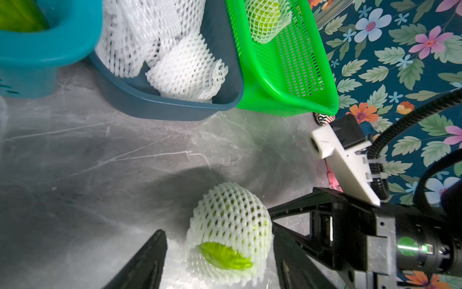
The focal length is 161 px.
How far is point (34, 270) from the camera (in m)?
0.116
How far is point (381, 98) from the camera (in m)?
0.533
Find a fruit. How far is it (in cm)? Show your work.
Pixel: (225, 256)
Opposite edges: (199, 249), (251, 267)
Span in pixels = √((251 − 199)² + (267 − 249)²) = 55 px
True span ≈ 4.8 cm
Depth = focal length × true span / span in pixels = 161 × 4.8 / 55 = 14.1 cm
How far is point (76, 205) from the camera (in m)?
0.138
